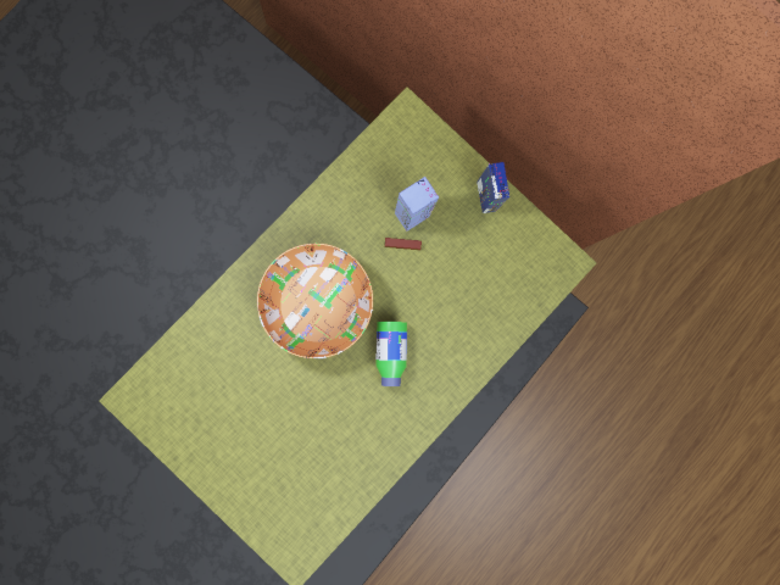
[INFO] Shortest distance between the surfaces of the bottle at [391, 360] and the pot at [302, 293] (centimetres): 1.9
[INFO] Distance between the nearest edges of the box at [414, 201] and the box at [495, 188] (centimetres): 8.6
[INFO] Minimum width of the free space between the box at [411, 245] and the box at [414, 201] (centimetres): 1.5
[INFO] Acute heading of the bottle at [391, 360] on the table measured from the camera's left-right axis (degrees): 89
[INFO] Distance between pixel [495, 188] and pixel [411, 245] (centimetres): 16.5
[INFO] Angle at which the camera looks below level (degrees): 85
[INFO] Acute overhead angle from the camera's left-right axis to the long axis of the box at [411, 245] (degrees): 5
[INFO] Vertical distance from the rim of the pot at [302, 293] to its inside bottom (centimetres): 7.7
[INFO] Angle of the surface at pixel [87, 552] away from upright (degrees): 90
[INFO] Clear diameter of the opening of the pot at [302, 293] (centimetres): 16.6
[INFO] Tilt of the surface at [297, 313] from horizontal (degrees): 0
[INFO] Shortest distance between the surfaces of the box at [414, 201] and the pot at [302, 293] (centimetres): 9.8
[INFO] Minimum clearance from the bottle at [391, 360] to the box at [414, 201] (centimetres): 14.7
